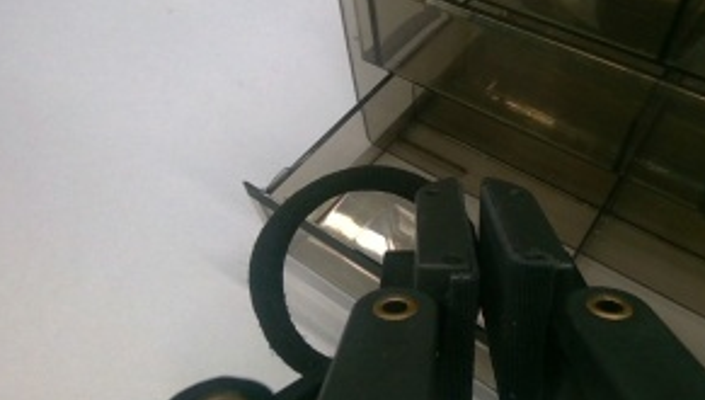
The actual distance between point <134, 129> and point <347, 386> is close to 0.17 m.
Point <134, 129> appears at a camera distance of 0.20 m.
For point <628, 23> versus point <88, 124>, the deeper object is point <88, 124>.
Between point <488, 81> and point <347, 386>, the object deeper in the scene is point <488, 81>.
